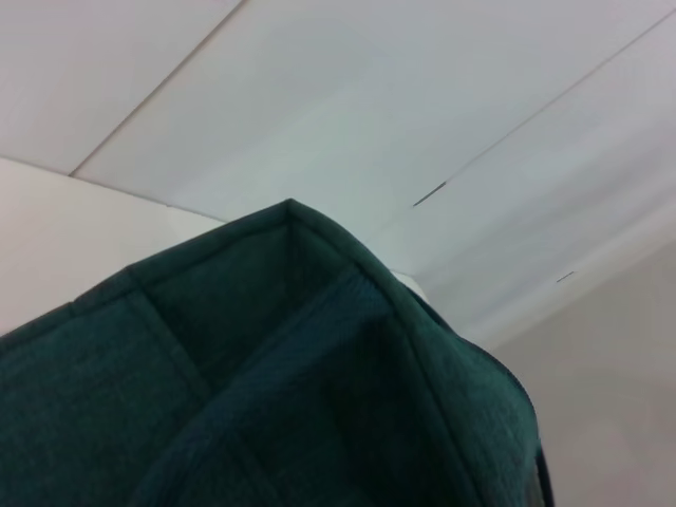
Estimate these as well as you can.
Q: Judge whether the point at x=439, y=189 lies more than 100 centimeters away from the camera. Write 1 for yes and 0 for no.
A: 0
